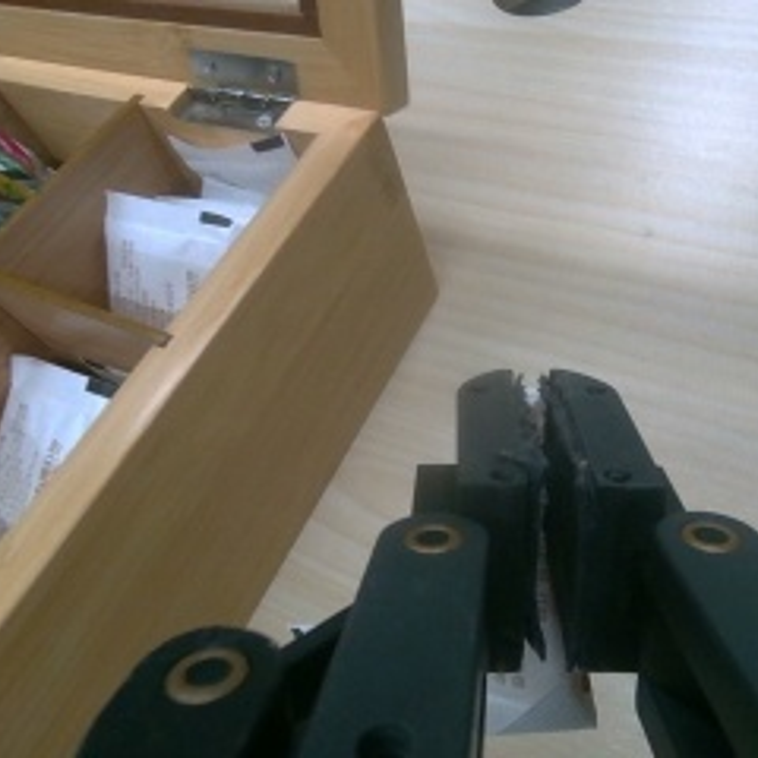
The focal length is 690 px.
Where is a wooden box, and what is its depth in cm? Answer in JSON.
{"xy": [140, 557], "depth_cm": 14.4}
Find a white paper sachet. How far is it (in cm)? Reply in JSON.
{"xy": [52, 412], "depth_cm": 17.4}
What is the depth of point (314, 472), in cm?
19.6
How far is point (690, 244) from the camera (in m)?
0.231
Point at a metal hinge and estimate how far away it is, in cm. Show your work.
Position in the image: (247, 86)
Opposite edges: (236, 124), (246, 58)
Size in the image = sqrt((246 - 236)^2 + (124 - 58)^2) = 67 px
Physical size: about 1.9 cm
Distance = focal length * physical size / size in the image = 690 * 1.9 / 67 = 19.6 cm
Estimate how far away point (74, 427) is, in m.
0.167
